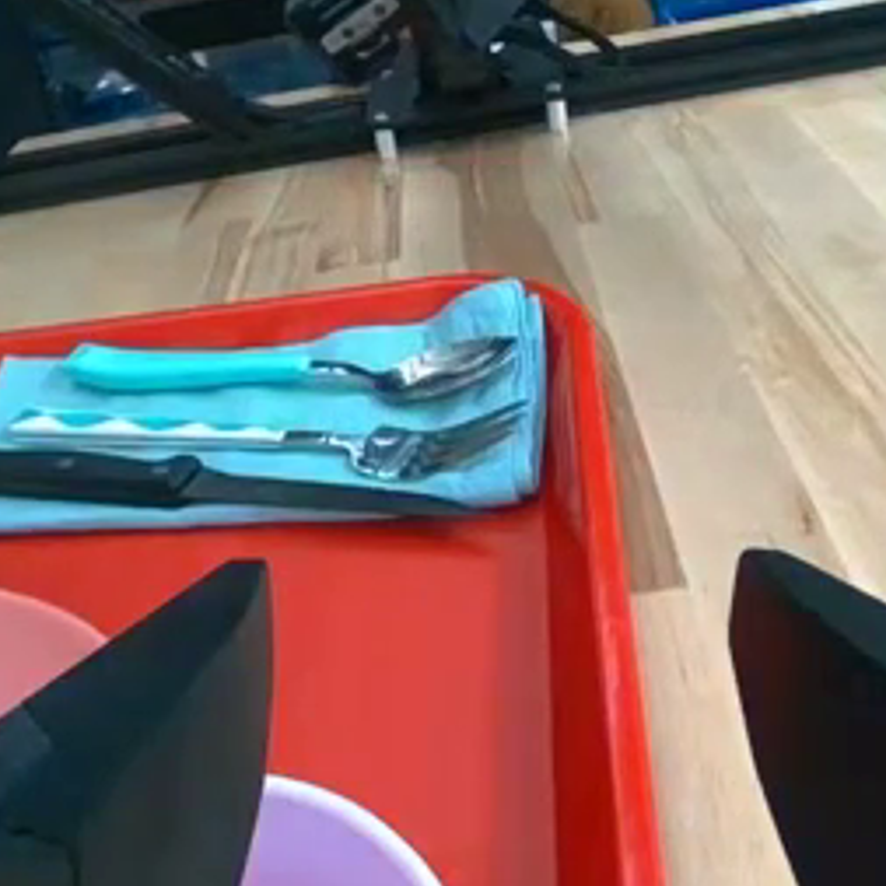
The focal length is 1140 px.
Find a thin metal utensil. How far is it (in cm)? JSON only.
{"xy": [397, 453], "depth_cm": 39.6}
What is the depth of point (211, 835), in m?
0.081
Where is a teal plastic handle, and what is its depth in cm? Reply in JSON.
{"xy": [110, 369], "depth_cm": 47.1}
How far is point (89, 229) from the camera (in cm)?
69.5
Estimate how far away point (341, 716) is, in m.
0.306
